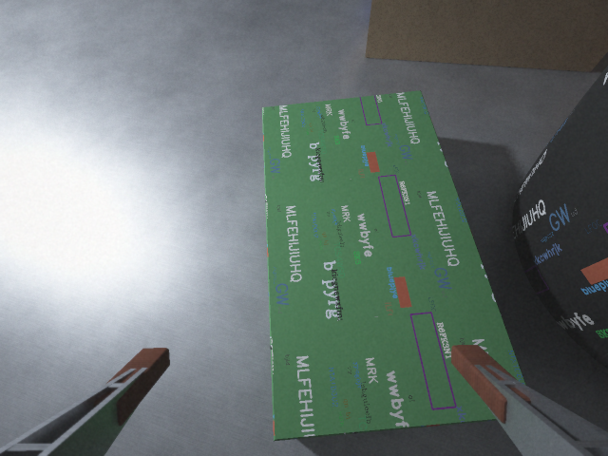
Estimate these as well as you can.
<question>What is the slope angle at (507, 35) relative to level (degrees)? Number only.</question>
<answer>90</answer>
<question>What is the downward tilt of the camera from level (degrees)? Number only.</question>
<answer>63</answer>
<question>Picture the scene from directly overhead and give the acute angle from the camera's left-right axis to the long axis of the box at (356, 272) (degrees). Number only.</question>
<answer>85</answer>
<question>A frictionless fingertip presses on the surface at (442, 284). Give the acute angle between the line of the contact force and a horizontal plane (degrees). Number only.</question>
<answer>90</answer>
